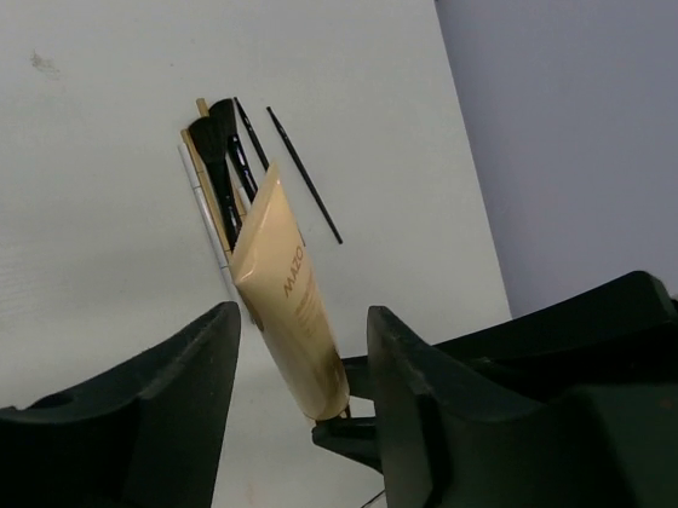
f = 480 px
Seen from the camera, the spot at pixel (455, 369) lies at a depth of 9.2 cm.
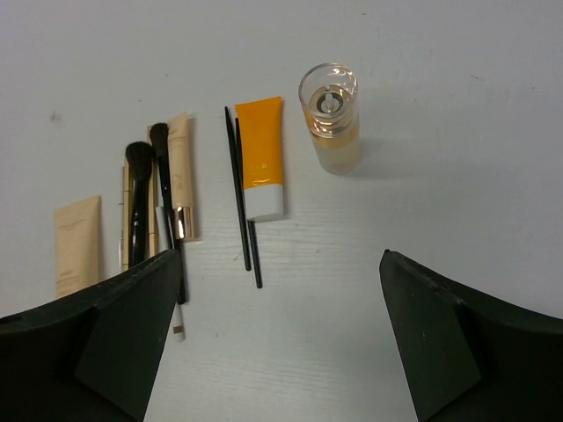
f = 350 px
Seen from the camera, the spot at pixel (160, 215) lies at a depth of 33.0 cm.
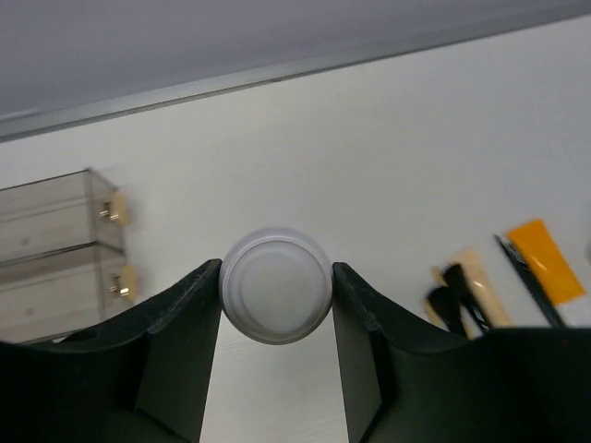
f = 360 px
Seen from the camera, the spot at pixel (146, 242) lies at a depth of 40.9 cm.
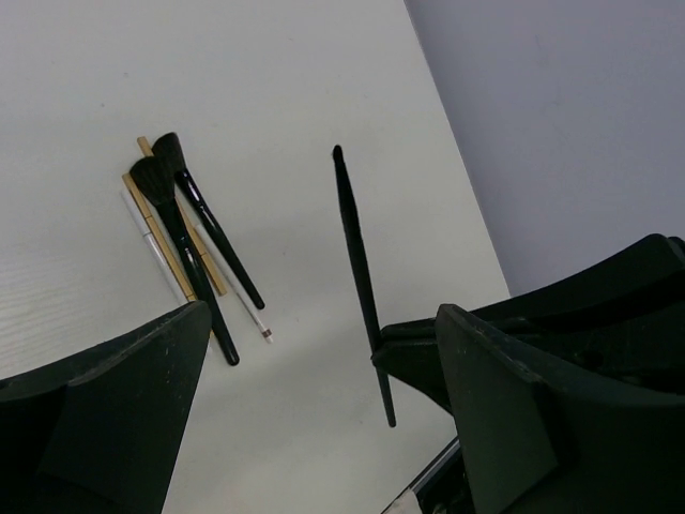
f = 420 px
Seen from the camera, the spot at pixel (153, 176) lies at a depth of 34.2 cm.
